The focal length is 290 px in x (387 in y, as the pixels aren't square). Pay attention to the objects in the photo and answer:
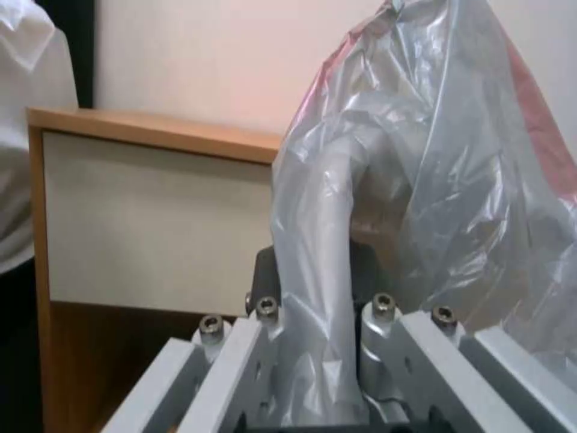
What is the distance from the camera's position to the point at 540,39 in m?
0.636

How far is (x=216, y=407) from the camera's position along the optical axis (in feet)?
0.215

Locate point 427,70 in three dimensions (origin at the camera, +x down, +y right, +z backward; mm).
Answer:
(-50, 62, -128)

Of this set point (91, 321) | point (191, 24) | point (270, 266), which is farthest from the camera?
point (191, 24)

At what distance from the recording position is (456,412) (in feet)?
0.209

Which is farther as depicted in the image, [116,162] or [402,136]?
[116,162]

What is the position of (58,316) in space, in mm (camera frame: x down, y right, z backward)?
(86, -281, -353)

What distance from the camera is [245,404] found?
7.6 centimetres

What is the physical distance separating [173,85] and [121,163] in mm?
329

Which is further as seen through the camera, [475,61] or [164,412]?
[475,61]

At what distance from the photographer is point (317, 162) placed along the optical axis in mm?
121

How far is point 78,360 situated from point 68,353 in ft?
0.102

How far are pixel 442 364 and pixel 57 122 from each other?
378 mm

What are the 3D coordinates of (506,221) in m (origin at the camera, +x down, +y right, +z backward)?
(0.000, 0.101, -0.132)

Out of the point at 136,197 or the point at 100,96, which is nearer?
the point at 136,197

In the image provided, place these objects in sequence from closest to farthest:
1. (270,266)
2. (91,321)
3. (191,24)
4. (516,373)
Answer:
(516,373) < (270,266) < (91,321) < (191,24)

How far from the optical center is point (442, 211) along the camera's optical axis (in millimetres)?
134

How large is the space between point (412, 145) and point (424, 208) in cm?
2.4

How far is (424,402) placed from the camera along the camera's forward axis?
0.076 meters

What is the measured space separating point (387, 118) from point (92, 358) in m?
0.506

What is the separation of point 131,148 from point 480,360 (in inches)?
13.44

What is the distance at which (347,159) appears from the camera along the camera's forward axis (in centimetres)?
11.7

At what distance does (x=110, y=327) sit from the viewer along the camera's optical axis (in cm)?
50.3
